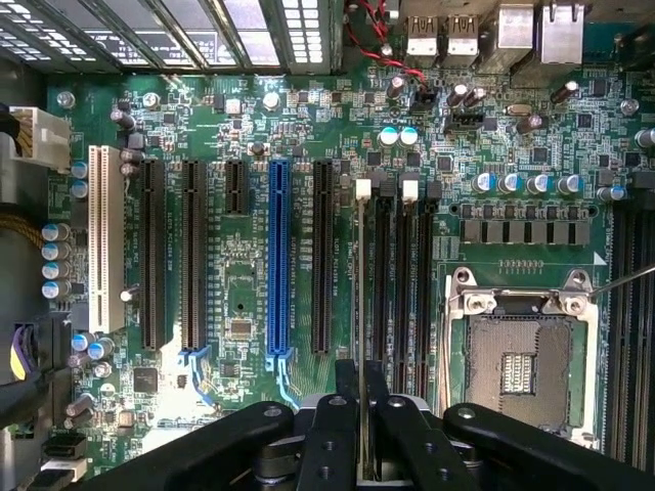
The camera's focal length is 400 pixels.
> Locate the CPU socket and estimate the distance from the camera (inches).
522,348, 7.6 inches
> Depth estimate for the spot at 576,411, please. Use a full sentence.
From where the picture was taken, the spot at 576,411 is about 7.6 inches away.
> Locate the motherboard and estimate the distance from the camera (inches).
246,133, 7.6 inches
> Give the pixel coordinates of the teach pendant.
I'd need a view that shows the teach pendant, and this one doesn't.
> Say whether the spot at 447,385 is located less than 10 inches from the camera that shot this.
Yes
